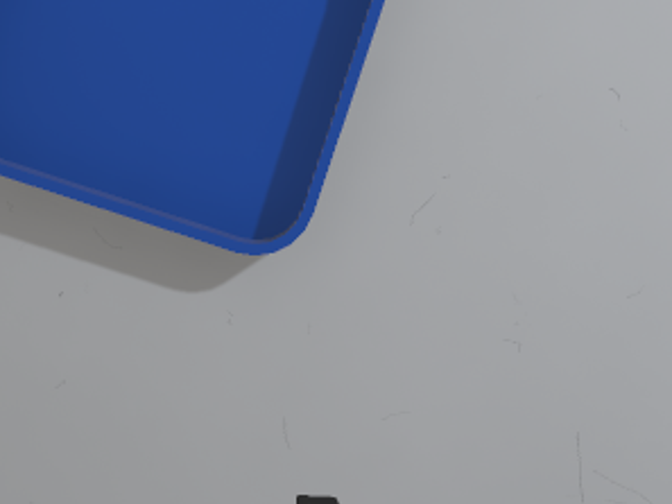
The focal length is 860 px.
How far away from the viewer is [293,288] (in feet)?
0.80

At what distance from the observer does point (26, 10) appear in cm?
22.9

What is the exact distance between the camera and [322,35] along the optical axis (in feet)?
0.76

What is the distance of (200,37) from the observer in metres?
0.23

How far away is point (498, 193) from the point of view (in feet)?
0.80

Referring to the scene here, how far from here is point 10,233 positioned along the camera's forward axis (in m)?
0.24

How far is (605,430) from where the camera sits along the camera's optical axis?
0.833 ft

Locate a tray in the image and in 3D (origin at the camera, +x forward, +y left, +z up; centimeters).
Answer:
[164, 21], at (23.1, 4.5, 6.0)
